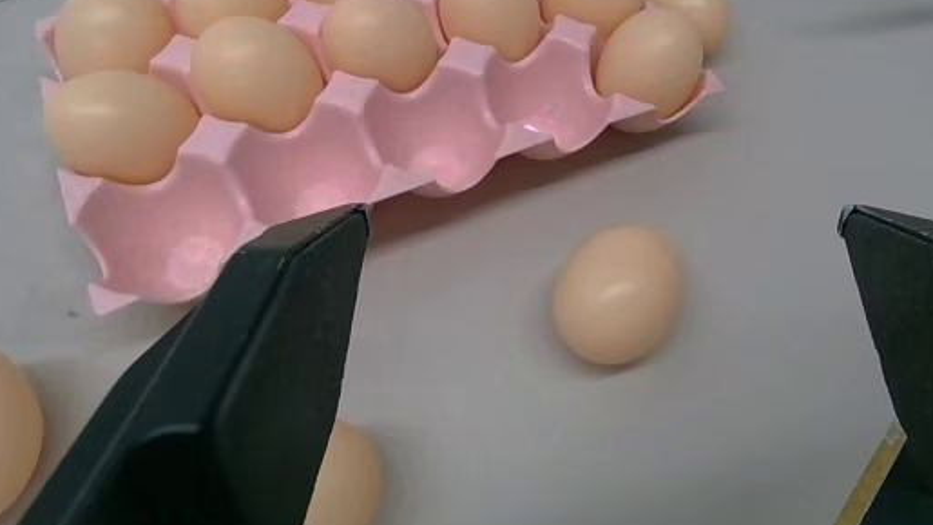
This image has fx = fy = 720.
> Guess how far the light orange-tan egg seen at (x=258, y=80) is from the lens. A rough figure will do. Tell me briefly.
The light orange-tan egg seen at (x=258, y=80) is at a depth of 23 cm.
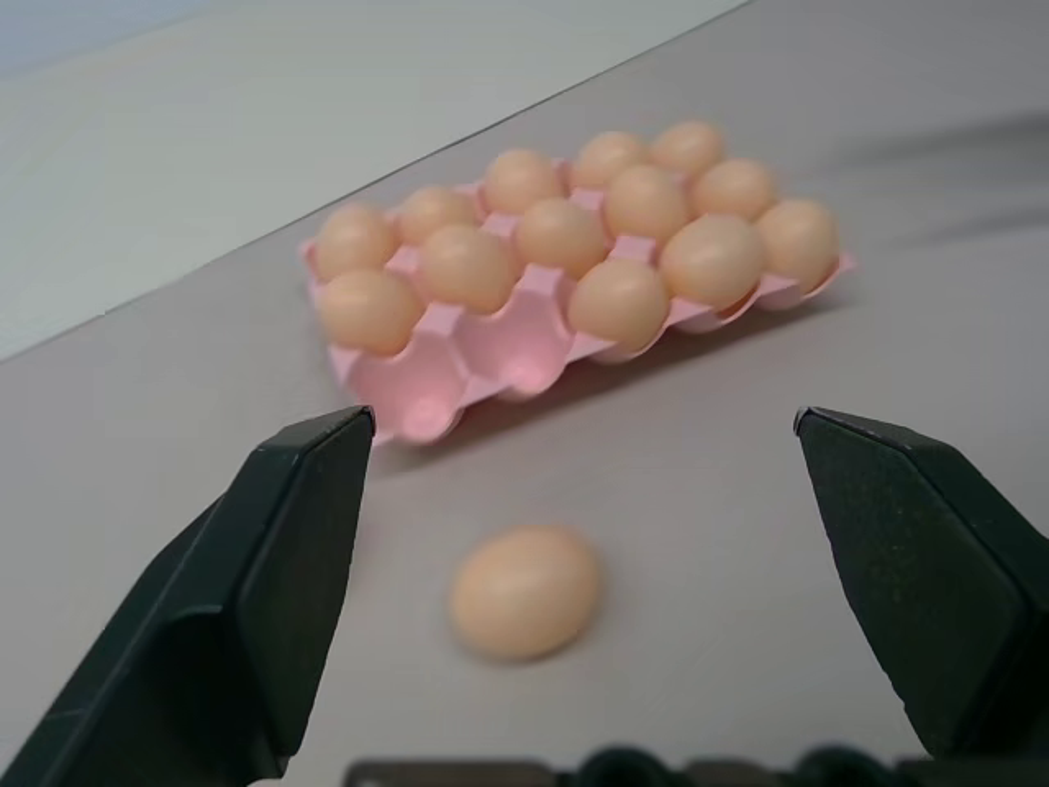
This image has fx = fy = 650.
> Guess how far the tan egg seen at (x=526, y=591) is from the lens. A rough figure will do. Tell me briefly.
The tan egg seen at (x=526, y=591) is at a depth of 19 cm.
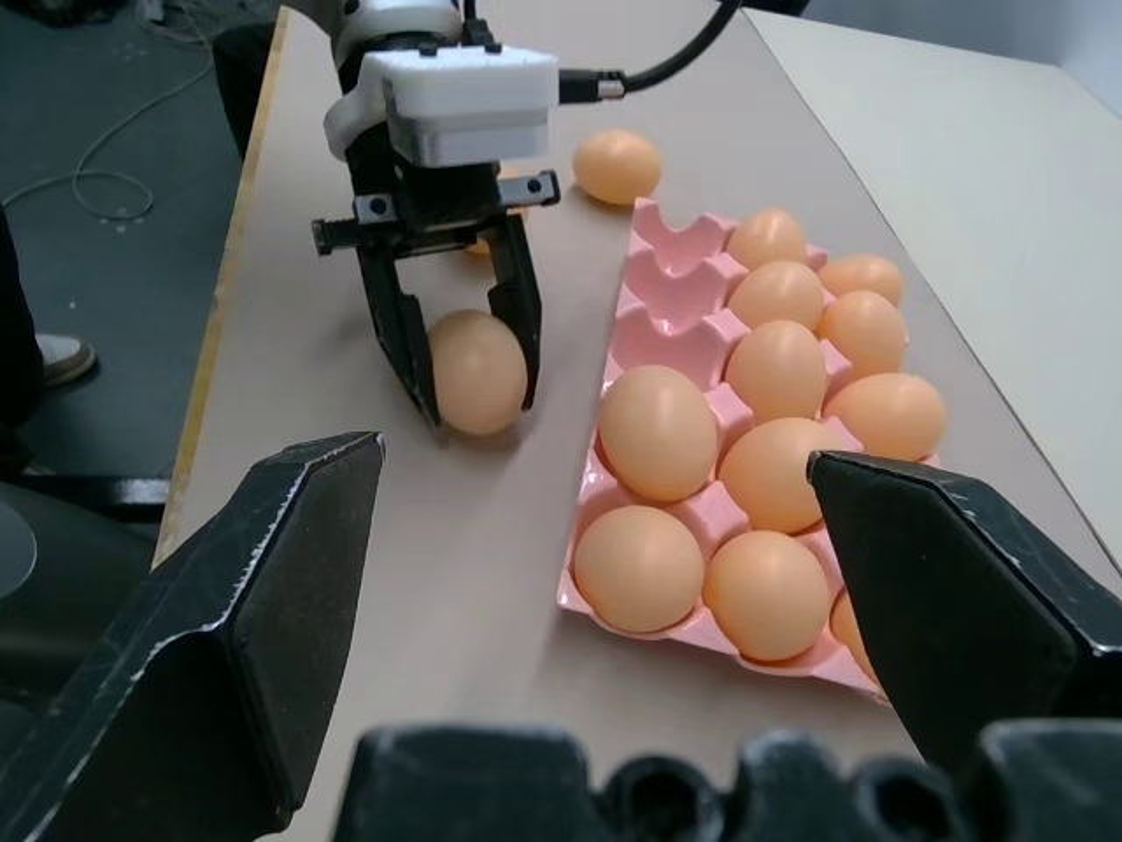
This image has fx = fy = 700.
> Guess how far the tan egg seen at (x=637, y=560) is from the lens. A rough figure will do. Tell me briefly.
The tan egg seen at (x=637, y=560) is at a depth of 21 cm.
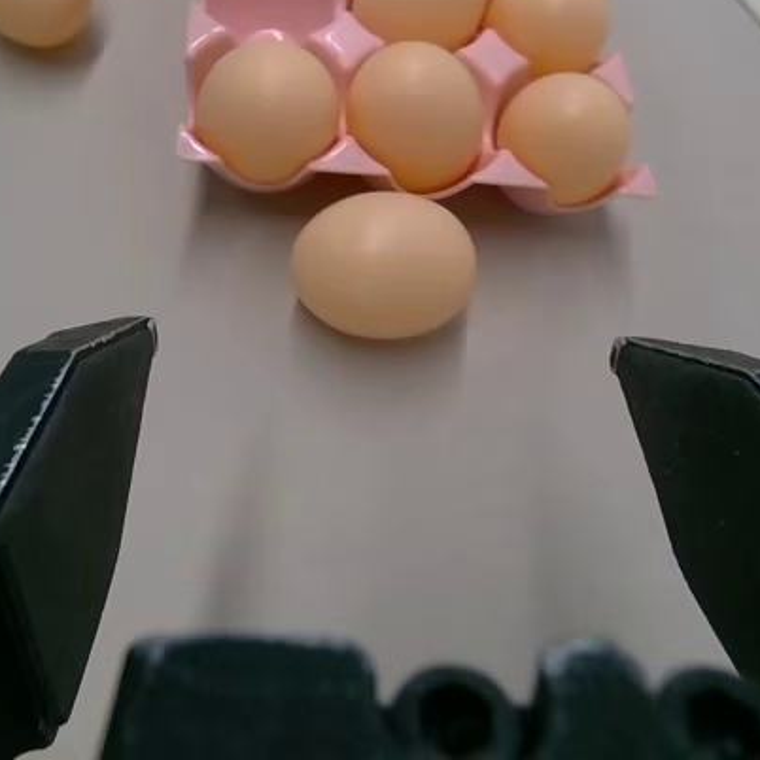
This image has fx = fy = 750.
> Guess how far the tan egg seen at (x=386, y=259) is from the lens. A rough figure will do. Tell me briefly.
The tan egg seen at (x=386, y=259) is at a depth of 19 cm.
